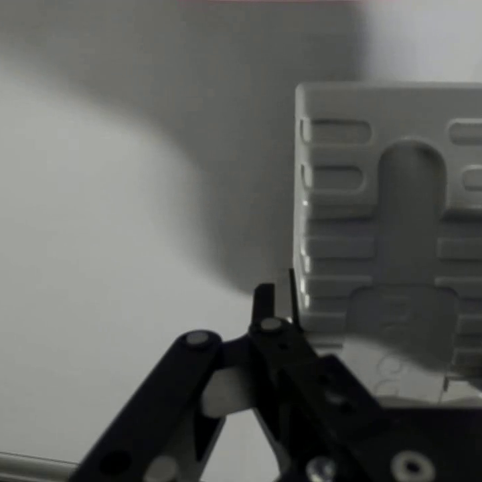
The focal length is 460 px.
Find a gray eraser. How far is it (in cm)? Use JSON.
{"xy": [409, 221], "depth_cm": 12.2}
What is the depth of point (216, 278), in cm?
25.4
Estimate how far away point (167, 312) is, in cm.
26.7
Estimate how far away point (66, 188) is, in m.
0.236
